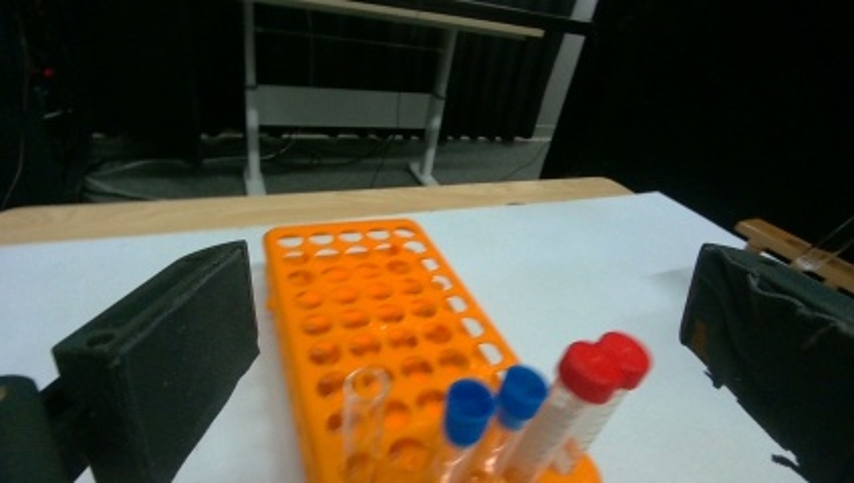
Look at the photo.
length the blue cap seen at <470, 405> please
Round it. 0.02 metres.
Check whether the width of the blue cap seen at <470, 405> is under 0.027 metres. Yes
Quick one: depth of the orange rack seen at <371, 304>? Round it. Close to 0.28 metres.
